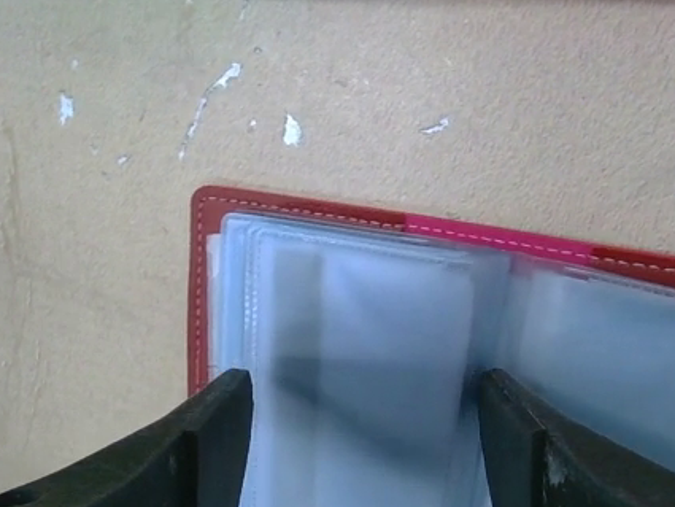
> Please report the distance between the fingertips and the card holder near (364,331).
0.014 metres.
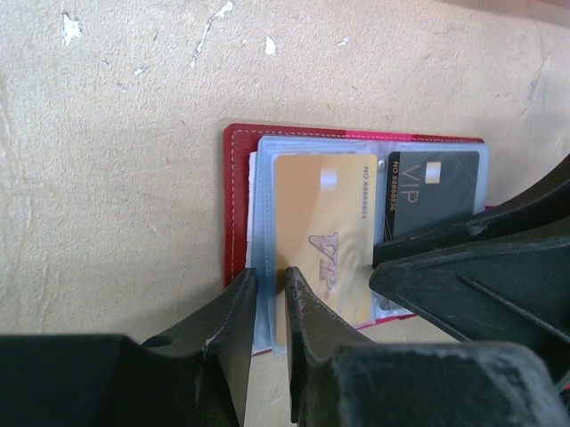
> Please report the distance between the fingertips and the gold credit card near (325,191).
0.044 metres.
